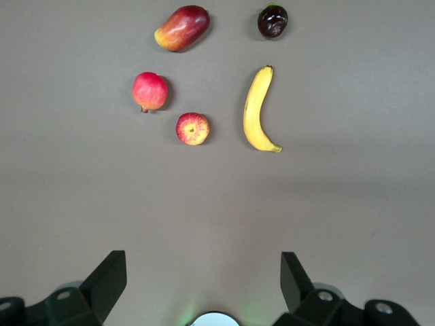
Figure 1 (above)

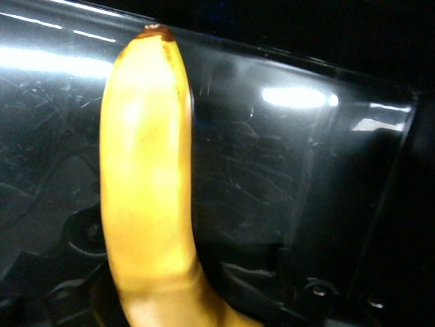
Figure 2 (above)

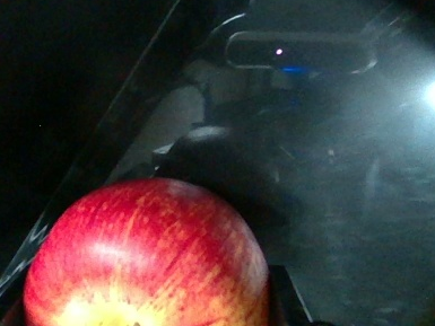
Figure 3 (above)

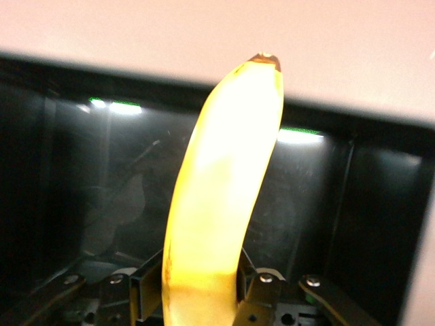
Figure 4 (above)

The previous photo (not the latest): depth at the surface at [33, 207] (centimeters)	17.5
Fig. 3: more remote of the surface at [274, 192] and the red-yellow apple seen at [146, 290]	surface at [274, 192]
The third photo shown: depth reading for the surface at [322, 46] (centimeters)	15.6
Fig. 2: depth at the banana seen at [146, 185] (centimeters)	9.6
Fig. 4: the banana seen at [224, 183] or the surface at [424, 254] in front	banana seen at [224, 183]
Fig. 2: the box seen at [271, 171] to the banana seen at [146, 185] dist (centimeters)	6.8
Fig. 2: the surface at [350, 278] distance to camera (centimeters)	15.2
